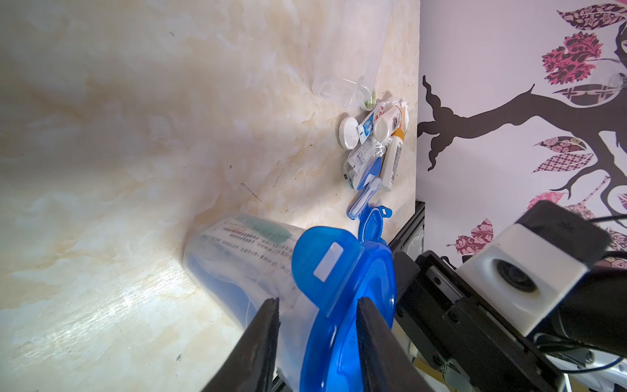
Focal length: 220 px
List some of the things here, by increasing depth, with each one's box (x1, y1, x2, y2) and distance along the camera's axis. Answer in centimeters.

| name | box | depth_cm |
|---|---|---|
| white round cap | [339, 117, 359, 150] | 32.3 |
| white plastic bottle | [373, 105, 402, 143] | 34.5 |
| clear plastic packet | [344, 135, 385, 189] | 35.0 |
| white round cap | [373, 118, 393, 143] | 35.0 |

